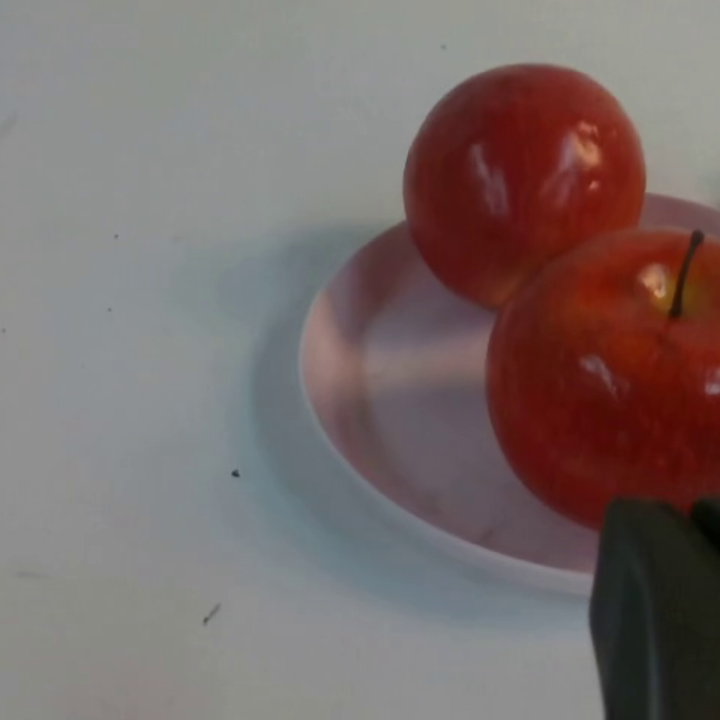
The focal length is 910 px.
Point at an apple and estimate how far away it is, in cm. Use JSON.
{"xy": [525, 164], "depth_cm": 26.9}
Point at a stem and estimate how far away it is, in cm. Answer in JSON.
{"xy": [698, 233], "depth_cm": 23.2}
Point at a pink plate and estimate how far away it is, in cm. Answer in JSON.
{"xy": [392, 345], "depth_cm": 32.6}
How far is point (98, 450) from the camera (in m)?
0.30
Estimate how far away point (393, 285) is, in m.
0.34
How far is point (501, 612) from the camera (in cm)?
24.6
